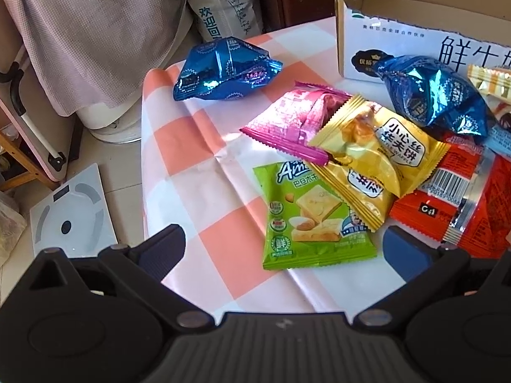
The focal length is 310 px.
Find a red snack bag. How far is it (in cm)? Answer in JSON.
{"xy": [487, 190], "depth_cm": 16.2}
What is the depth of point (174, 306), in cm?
6.3
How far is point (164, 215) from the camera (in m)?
0.227
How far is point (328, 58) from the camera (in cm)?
30.7
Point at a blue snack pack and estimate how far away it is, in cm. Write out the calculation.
Location: (228, 67)
Edge pixels: (182, 69), (282, 67)
Size in the image = √((282 − 182)² + (69 − 67)²) = 100 px
True size ≈ 8.2 cm
Distance = focal length × true size ÷ size in the image = 310 × 8.2 ÷ 100 = 25.4 cm
